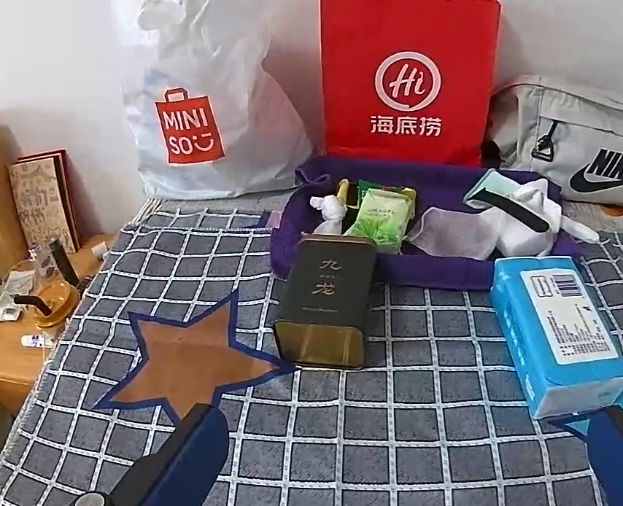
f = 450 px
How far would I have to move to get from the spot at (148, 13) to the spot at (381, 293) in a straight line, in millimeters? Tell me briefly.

The distance of the spot at (148, 13) from the spot at (381, 293) is about 430mm.

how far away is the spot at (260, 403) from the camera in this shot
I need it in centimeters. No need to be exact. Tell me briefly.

The spot at (260, 403) has a depth from the camera of 39cm.

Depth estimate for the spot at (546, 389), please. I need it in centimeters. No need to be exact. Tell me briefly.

Relative to the camera, the spot at (546, 389) sits at a depth of 31cm.

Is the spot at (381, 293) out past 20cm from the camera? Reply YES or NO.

YES

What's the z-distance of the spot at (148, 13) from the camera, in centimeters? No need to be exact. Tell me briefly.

Relative to the camera, the spot at (148, 13) sits at a depth of 46cm.

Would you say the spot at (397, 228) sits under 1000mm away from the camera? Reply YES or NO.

YES

